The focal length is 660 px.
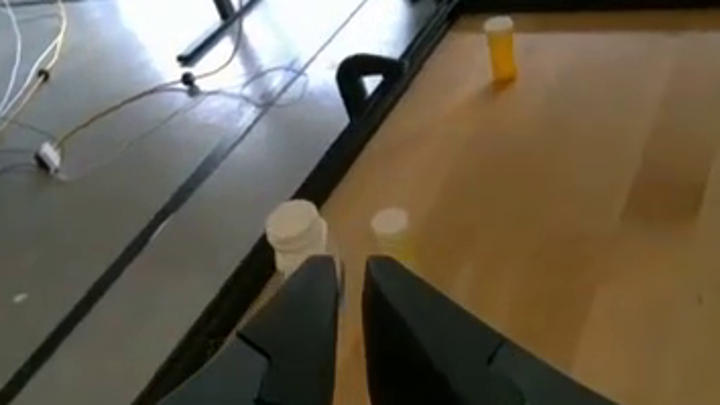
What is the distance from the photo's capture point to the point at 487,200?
1.847 feet

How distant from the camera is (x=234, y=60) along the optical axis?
312.5cm

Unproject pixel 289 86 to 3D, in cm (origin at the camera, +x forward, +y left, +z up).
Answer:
(275.9, 30.4, 49.1)

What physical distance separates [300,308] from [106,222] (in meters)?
2.47

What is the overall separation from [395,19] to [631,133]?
2502 mm

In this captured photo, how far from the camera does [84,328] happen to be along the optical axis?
1.95 meters

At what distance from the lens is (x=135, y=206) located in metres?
2.40

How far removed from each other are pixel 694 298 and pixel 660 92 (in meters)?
0.23

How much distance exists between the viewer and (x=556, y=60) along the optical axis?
27.06 inches

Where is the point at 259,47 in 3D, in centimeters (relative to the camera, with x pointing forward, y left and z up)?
(313.5, 49.5, 74.9)

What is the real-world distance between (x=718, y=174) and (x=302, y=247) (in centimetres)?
31.0

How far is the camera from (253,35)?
129.47 inches

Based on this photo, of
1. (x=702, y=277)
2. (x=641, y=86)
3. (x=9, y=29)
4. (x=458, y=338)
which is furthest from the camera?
(x=9, y=29)

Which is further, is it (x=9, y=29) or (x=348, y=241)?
(x=9, y=29)

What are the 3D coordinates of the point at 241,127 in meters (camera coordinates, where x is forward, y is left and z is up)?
(2.620, 0.487, 0.304)

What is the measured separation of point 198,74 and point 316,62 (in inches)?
25.82

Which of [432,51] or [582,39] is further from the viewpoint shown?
[432,51]

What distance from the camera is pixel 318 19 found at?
3174 mm

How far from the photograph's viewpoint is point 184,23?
3694 millimetres

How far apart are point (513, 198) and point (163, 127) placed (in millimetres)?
2499

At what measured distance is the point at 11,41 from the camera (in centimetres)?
439.4

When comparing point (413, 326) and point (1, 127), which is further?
point (1, 127)

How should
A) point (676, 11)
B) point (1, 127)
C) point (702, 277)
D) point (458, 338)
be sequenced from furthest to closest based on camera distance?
point (1, 127), point (676, 11), point (702, 277), point (458, 338)
